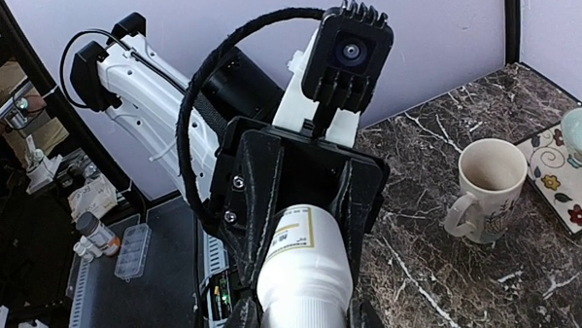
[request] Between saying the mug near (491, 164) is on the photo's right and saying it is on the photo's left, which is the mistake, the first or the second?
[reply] The second.
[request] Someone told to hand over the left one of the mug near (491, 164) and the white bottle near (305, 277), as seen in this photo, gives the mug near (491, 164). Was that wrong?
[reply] Yes.
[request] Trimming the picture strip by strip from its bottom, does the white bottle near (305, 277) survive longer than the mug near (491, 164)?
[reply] No.
